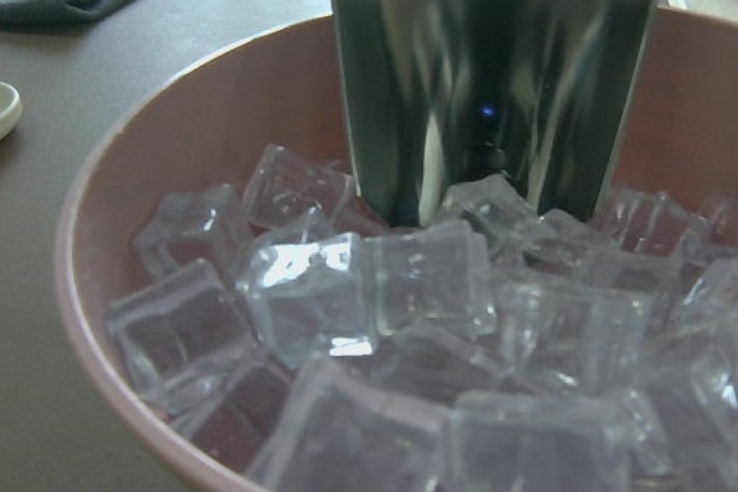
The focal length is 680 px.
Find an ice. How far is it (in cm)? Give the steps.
Pixel: (538, 483)
Opposite edges: (444, 478), (628, 478)
Apparent span = 628 − 444 = 184 px
Real span ≈ 3.0 cm
Depth = focal length × real span ÷ apparent span = 680 × 3.0 ÷ 184 = 11.1 cm
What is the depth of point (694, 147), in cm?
22.4
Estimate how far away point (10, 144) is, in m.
0.340
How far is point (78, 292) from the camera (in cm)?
12.5
